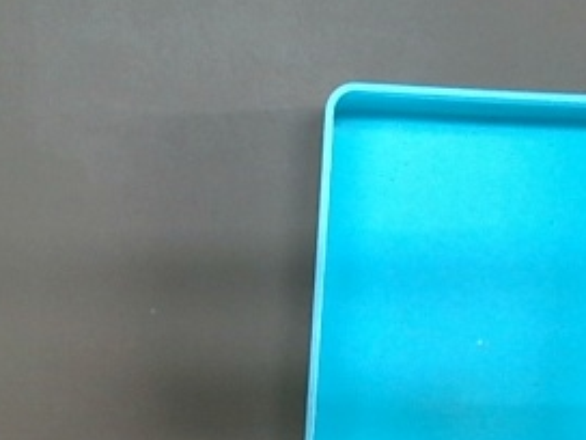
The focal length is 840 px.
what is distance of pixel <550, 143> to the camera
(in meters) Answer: 0.542
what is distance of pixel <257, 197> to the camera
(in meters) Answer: 0.539
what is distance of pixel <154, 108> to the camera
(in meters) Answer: 0.530
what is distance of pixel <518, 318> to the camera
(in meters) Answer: 0.554
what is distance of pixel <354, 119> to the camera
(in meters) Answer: 0.535
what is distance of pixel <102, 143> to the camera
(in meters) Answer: 0.531
